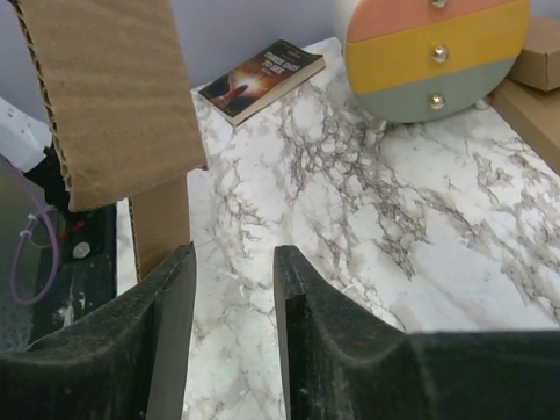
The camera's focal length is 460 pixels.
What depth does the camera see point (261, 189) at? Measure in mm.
approx. 695 millimeters
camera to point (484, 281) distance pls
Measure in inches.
approx. 20.8 inches
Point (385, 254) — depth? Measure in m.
approx. 0.579 meters
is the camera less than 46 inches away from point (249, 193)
yes
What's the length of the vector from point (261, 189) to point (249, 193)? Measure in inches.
approx. 0.7 inches
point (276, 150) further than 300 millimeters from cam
yes
